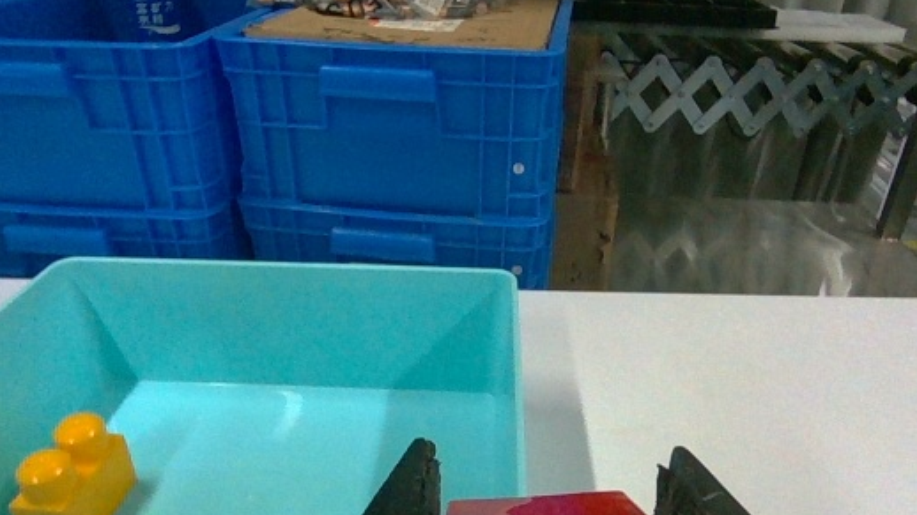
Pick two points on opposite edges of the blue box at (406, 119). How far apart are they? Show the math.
Actual size: about 30.4 cm
Edge pixels: (241, 132), (561, 107)
Size in pixels = sqrt((561 - 241)^2 + (132 - 107)^2) = 321 px
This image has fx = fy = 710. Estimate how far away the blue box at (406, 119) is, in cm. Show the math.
Distance from the camera = focal length * actual size / size in pixels = 710 * 30.4 / 321 = 67.2 cm
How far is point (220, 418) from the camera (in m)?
0.491
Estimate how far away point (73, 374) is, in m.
0.481
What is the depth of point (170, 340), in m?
0.507
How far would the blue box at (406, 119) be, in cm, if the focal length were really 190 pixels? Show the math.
Distance from the camera = focal length * actual size / size in pixels = 190 * 30.4 / 321 = 18.0 cm
